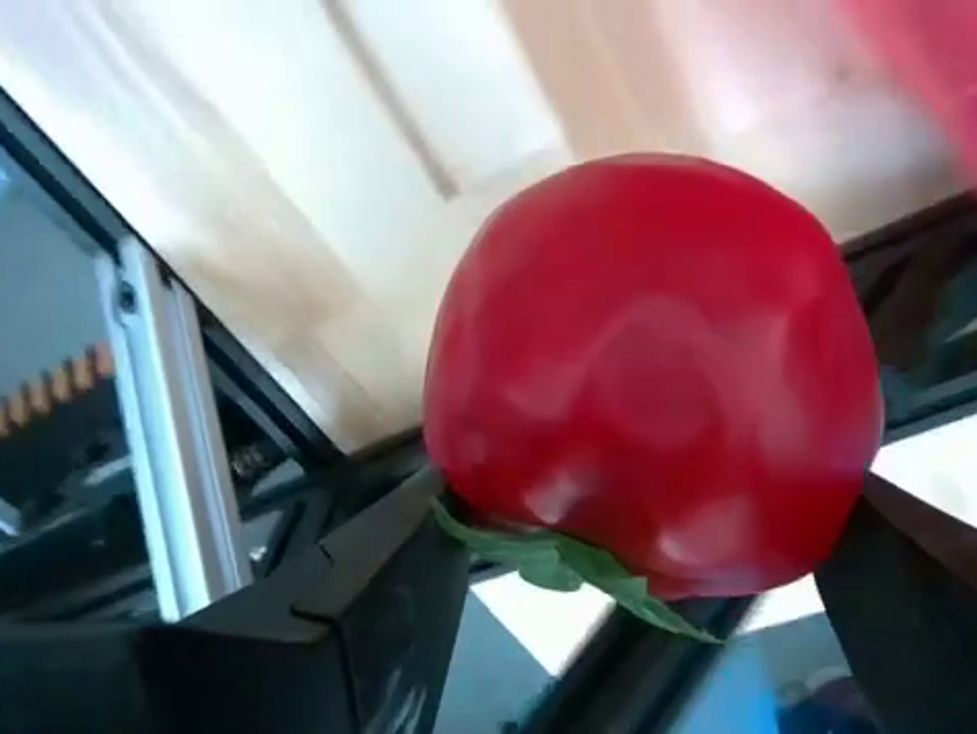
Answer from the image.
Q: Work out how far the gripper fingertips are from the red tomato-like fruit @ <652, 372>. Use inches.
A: 1.3
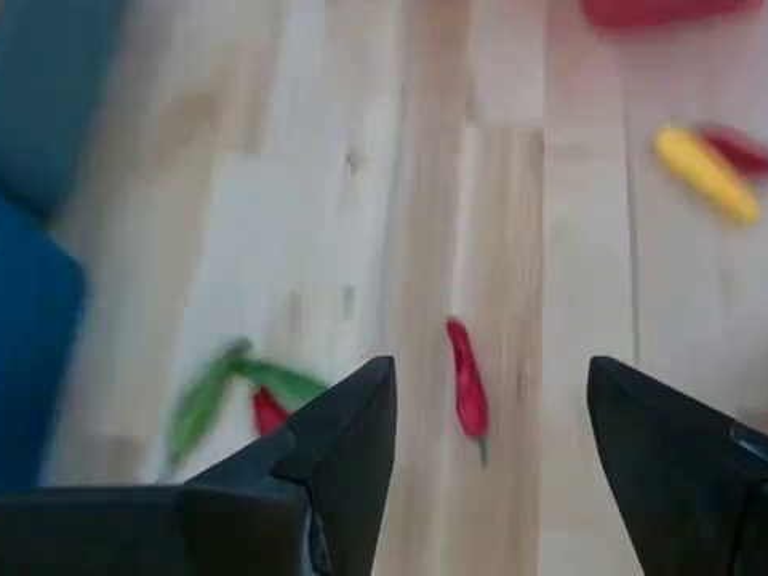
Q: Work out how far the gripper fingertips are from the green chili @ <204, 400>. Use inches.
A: 6.9
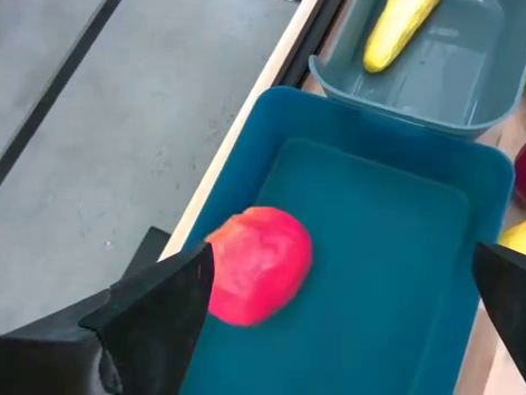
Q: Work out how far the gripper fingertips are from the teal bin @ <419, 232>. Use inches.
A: 7.7
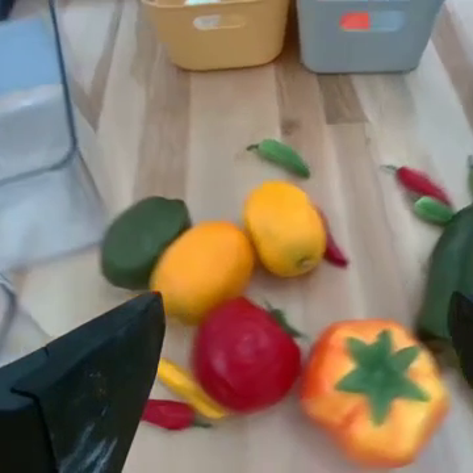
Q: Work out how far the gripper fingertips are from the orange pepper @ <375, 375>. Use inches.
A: 5.1
